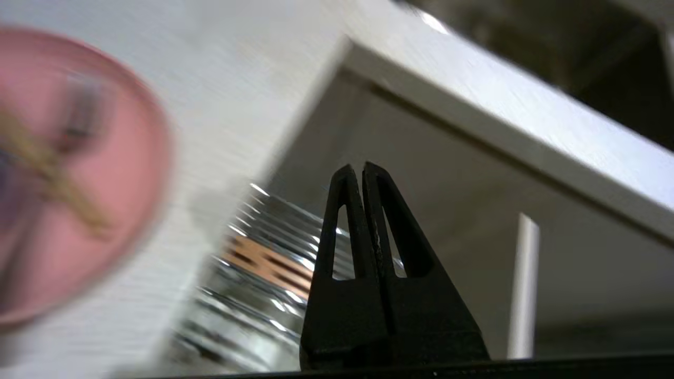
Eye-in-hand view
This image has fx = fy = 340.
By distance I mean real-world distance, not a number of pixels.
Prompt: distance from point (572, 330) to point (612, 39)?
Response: about 63.1 cm

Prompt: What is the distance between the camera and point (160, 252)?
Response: about 20.6 cm

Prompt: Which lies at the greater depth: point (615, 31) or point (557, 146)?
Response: point (615, 31)

